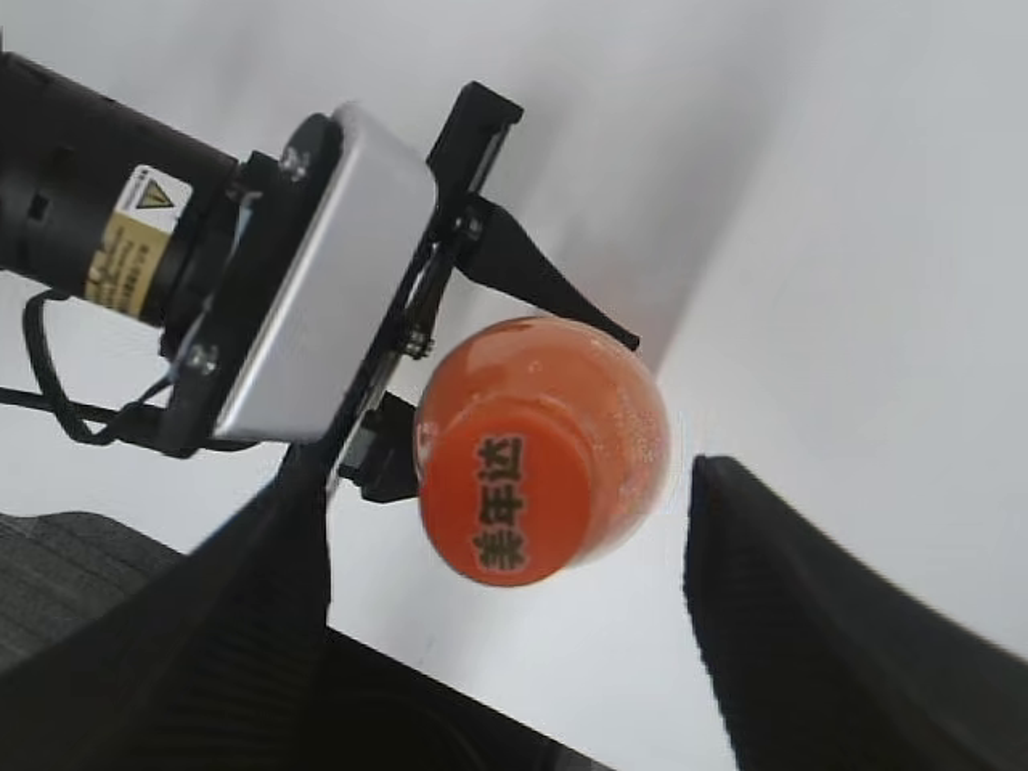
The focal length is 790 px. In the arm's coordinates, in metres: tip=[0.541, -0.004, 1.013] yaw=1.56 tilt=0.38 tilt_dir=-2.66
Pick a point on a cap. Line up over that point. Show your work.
Cap: at (506, 493)
Going straight down, the gripper lands at: (515, 511)
Gap right in the image ≈ -0.002 m
Gap up in the image ≈ 0.002 m
Image right, in the arm's axes = (cos(yaw), sin(yaw)) = (cos(1.56), sin(1.56)) = (0.011, 1.000)
Image up, in the arm's axes = (-sin(yaw), cos(yaw)) = (-1.000, 0.011)
Move = gap right * image right + gap up * image up = -0.002 * (0.011, 1.000) + 0.002 * (-1.000, 0.011) = (-0.002, -0.002) m
New position = tip + move = (0.541, -0.004) + (-0.002, -0.002) = (0.539, -0.006) m
Distance to move = sqrt((-0.002)^2 + (-0.002)^2) = 0.003 m
Lined up before moving (within 0.02 m)? 0.003 < 0.02, so yes
